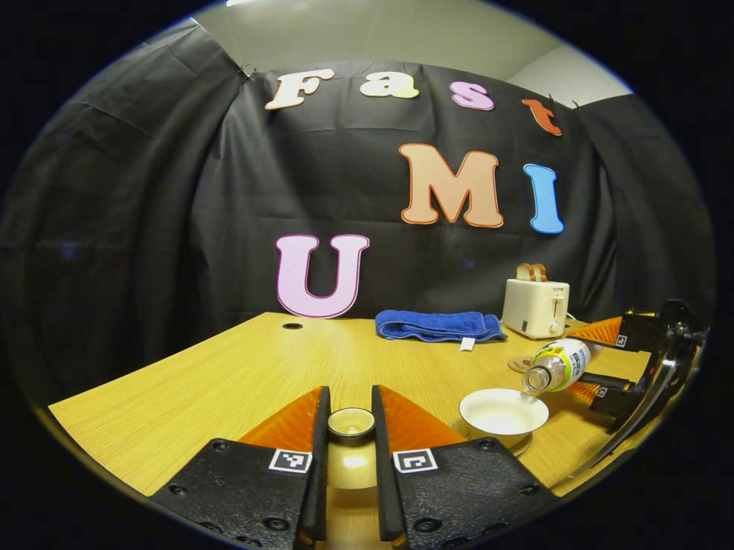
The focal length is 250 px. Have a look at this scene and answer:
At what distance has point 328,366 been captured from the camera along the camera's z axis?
384 millimetres

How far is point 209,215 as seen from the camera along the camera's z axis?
72.5 cm

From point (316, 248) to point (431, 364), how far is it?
1.927 feet

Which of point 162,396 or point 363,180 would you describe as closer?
point 162,396

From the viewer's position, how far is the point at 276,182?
820 millimetres

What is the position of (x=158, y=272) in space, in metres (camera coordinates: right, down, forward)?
(-0.638, -0.014, 0.553)

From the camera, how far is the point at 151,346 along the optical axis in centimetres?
49.9

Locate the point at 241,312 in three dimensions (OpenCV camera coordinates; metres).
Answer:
(-0.459, 0.157, 0.803)

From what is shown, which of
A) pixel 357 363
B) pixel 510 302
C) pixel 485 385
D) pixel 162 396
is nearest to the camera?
pixel 162 396

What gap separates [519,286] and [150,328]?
1130 millimetres

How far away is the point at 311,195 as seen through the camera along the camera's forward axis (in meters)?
0.819

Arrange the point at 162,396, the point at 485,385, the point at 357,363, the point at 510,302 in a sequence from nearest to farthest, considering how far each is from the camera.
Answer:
the point at 162,396 → the point at 485,385 → the point at 357,363 → the point at 510,302

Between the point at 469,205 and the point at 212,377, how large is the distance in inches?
34.05

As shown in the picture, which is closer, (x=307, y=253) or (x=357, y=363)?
(x=357, y=363)

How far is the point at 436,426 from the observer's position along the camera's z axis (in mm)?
92

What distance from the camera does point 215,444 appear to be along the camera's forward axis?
5.7 centimetres

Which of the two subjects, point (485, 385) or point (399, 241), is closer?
point (485, 385)

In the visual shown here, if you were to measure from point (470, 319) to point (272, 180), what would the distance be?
0.874 meters

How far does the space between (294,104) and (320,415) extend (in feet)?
3.902

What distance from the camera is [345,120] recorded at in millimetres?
766

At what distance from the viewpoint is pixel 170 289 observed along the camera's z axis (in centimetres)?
59.8

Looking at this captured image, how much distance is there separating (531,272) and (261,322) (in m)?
0.798

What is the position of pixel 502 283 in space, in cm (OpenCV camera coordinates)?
(48.8, 3.3, 78.4)
